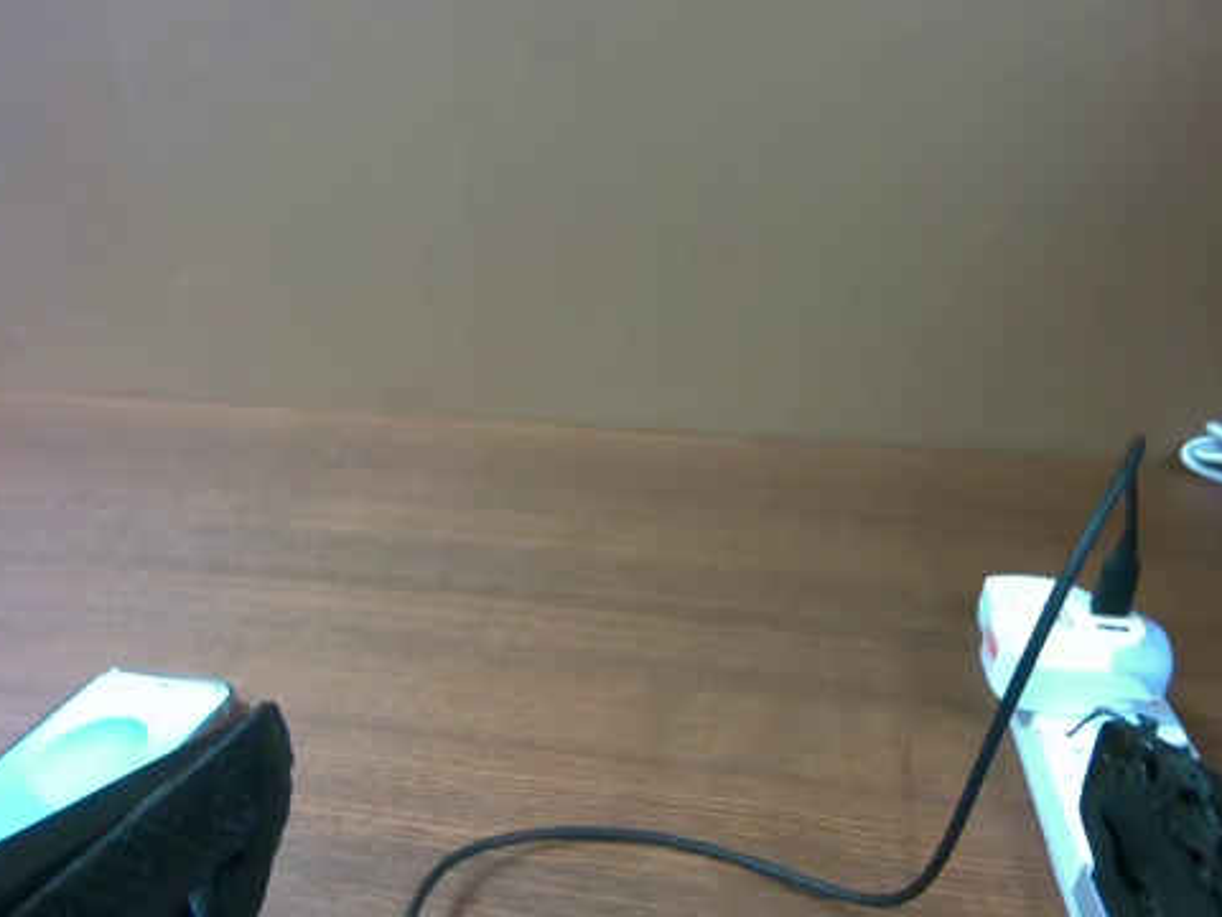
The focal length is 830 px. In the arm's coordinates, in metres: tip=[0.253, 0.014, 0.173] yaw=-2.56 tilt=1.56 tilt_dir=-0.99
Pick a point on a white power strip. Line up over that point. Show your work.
White power strip: pixel (1101, 676)
Spot straight below the gripper: below the picture
Error right in the picture ≈ 0.164 m
Error up in the picture ≈ 0.183 m
Picture right, in the arm's axes = (cos(yaw), sin(yaw)) = (cos(-2.56), sin(-2.56)) = (-0.836, -0.549)
Picture up, in the arm's axes = (-sin(yaw), cos(yaw)) = (0.549, -0.836)
Move = error right * picture right + error up * picture up = 0.164 * (-0.836, -0.549) + 0.183 * (0.549, -0.836) = (-0.037, -0.243) m
New position = tip + move = (0.253, 0.014) + (-0.037, -0.243) = (0.216, -0.229) m
Distance to move = sqrt((-0.037)^2 + (-0.243)^2) = 0.246 m
Lined up before the move (within 0.02 m)? 0.246 >= 0.02, so no
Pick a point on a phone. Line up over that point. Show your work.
Phone: pixel (133, 711)
Spot straight below the gripper: below the picture
Error right in the picture ≈ -0.229 m
Error up in the picture ≈ 0.192 m
Picture right, in the arm's axes = (cos(yaw), sin(yaw)) = (cos(-2.56), sin(-2.56)) = (-0.836, -0.549)
Picture up, in the arm's axes = (-sin(yaw), cos(yaw)) = (0.549, -0.836)
Move = error right * picture right + error up * picture up = -0.229 * (-0.836, -0.549) + 0.192 * (0.549, -0.836) = (0.297, -0.035) m
New position = tip + move = (0.253, 0.014) + (0.297, -0.035) = (0.550, -0.021) m
Distance to move = sqrt(0.297^2 + (-0.035)^2) = 0.299 m
Lined up before the move (within 0.02 m)? 0.299 >= 0.02, so no
